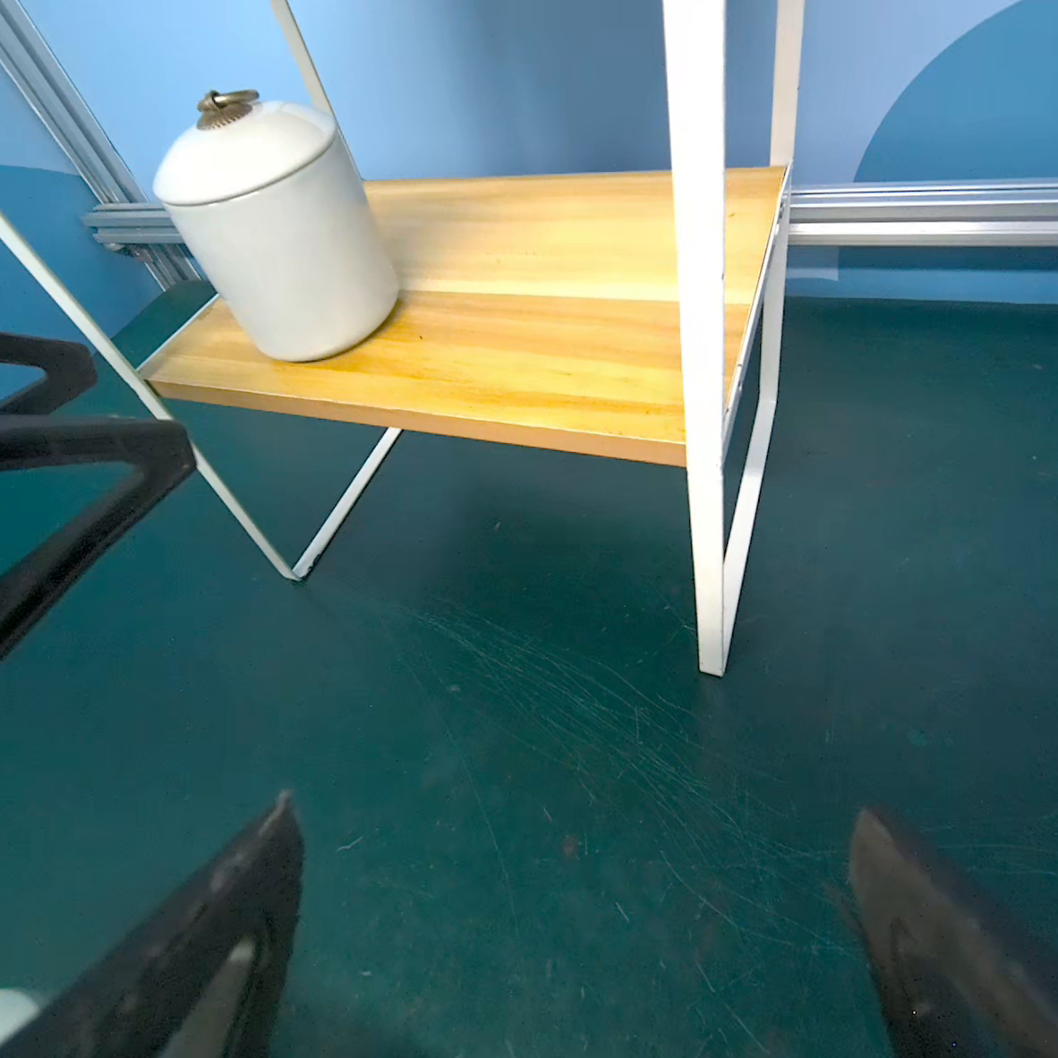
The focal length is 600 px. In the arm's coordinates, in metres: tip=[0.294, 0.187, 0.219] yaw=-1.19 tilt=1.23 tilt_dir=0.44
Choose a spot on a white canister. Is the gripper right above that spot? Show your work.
White canister: pixel (258, 188)
Spot straight below the gripper: (654, 1015)
Offset right in the picture ≈ -0.118 m
Offset up in the picture ≈ 0.216 m
Picture right, in the arm's axes = (cos(yaw), sin(yaw)) = (cos(-1.19), sin(-1.19)) = (0.372, -0.928)
Picture up, in the arm's axes = (-sin(yaw), cos(yaw)) = (0.928, 0.372)
Move = offset right × picture right + offset up × picture up = -0.118 × (0.372, -0.928) + 0.216 × (0.928, 0.372) = (0.157, 0.190) m
New position = tip + move = (0.294, 0.187) + (0.157, 0.190) = (0.451, 0.377) m
Length of the move = √(0.157² + 0.190²) = 0.246 m
Lined up (within 0.02 m)? 0.246 ≥ 0.02, so no
